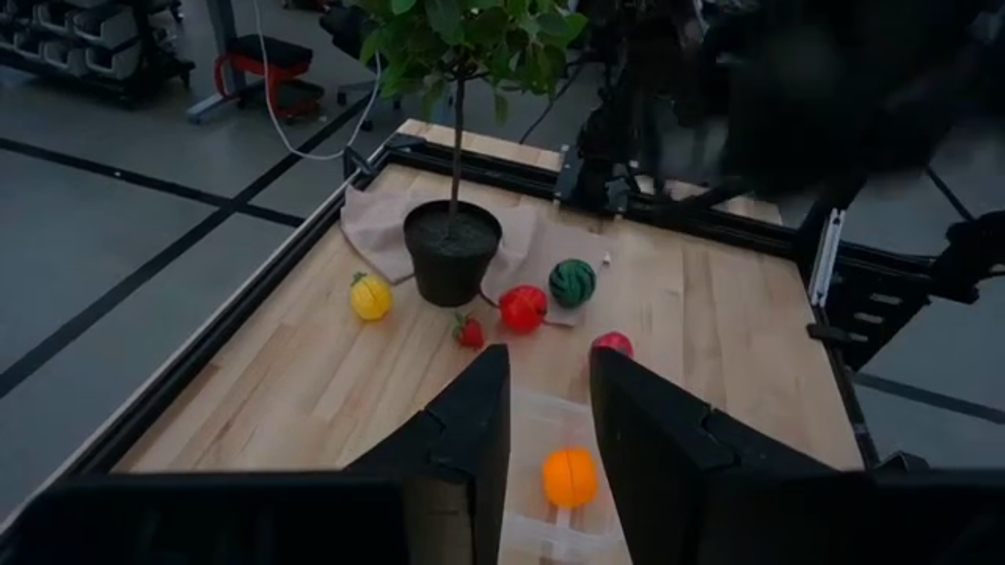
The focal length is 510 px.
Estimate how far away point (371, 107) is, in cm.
291.5
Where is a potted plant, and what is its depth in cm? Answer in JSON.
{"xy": [445, 41], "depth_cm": 39.1}
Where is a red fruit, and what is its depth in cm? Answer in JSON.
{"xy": [525, 300], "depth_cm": 61.7}
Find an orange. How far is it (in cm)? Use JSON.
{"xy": [567, 470], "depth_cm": 45.6}
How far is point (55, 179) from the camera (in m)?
2.08
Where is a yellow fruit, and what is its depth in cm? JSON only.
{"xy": [368, 291], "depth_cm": 60.5}
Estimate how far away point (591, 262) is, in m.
0.76
